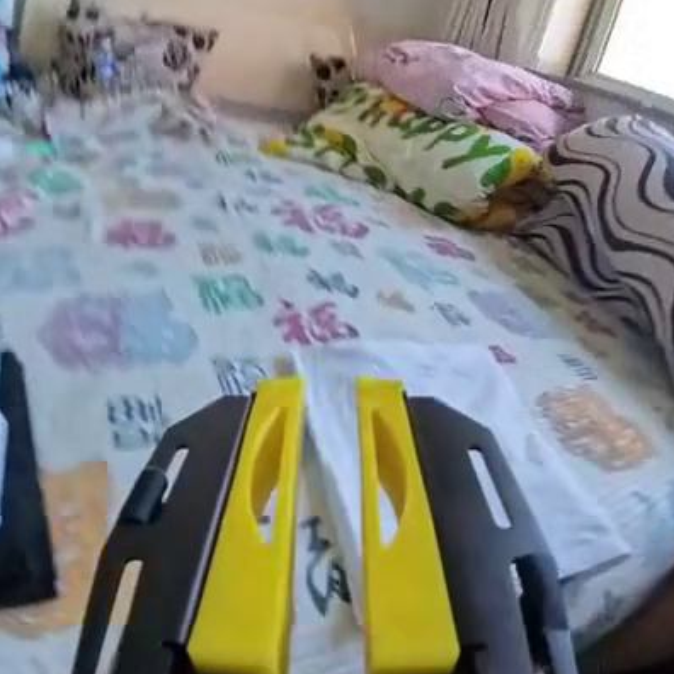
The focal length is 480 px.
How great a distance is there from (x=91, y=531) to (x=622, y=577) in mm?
504

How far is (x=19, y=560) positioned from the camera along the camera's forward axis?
252mm

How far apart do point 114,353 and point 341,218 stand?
0.626 meters

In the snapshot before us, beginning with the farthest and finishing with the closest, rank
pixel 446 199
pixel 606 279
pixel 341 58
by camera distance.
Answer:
pixel 341 58 > pixel 446 199 > pixel 606 279

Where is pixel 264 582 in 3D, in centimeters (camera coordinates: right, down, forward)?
(-1.1, 3.9, 6.9)

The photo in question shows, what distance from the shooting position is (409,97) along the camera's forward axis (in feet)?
4.733

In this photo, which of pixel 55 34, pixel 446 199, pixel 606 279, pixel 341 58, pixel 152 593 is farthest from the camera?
pixel 341 58

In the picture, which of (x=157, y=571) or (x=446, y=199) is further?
(x=446, y=199)

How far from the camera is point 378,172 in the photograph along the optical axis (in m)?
1.370

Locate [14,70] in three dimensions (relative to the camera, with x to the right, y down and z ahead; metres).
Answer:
(-1.178, -1.004, 1.373)

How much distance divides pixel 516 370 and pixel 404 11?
82.63 inches

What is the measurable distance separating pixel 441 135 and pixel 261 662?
141.3 cm

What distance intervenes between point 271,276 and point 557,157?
32.87 inches

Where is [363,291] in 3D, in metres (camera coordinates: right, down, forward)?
(0.041, -0.069, 0.731)

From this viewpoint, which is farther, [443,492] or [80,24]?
[80,24]

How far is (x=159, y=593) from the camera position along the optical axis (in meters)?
0.066

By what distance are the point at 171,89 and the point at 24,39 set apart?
2.190 feet

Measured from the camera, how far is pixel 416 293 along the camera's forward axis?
0.773 meters

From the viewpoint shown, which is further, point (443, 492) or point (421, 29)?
point (421, 29)

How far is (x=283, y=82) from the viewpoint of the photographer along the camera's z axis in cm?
191.8

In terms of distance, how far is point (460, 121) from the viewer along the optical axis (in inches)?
51.14

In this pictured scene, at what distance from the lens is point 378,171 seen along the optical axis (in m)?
1.370

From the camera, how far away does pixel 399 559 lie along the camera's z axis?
7.3 centimetres
